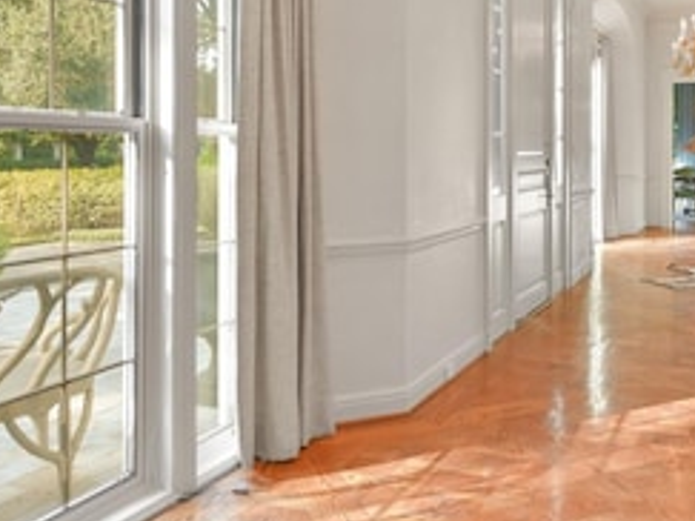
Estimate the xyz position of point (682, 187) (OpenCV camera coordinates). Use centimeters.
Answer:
(592, -128, 1383)

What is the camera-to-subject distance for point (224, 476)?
3415 mm

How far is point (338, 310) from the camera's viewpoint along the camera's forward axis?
384 centimetres

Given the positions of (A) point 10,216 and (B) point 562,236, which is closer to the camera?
(A) point 10,216

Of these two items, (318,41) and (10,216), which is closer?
(10,216)

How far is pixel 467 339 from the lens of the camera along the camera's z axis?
4.79m

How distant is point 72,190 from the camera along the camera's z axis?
2.79 m

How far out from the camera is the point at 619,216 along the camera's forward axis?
1112cm

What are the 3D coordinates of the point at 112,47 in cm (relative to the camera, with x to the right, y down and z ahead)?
(-78, -74, 290)

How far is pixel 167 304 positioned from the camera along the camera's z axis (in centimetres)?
309

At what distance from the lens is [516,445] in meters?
3.55

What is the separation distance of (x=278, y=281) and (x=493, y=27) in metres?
2.50

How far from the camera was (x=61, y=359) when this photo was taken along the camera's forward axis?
9.30ft

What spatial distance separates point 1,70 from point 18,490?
1244 millimetres

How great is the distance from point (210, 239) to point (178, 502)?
953 millimetres

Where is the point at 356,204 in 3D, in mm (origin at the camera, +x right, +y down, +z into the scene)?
(59, -268, 3812)

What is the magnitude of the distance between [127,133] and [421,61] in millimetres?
1569

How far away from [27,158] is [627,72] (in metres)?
9.72

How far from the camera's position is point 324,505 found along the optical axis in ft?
10.1

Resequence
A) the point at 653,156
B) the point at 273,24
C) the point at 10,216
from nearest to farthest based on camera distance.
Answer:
the point at 10,216
the point at 273,24
the point at 653,156

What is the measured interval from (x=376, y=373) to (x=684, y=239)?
27.3ft

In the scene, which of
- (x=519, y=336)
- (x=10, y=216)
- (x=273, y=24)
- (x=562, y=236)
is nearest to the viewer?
(x=10, y=216)

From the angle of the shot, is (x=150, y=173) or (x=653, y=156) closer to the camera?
(x=150, y=173)
